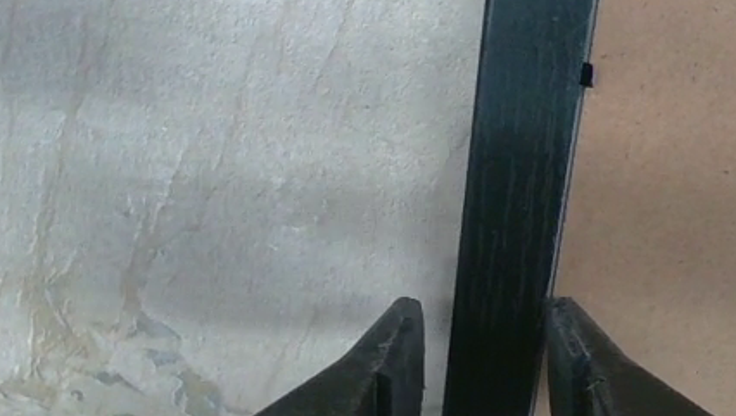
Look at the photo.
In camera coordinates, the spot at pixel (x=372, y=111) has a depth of 163 mm.
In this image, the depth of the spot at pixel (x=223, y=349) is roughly 187 mm.
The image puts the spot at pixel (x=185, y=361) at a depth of 190 mm.
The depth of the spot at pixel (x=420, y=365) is 134 mm.
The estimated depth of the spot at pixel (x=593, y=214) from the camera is 145 mm.
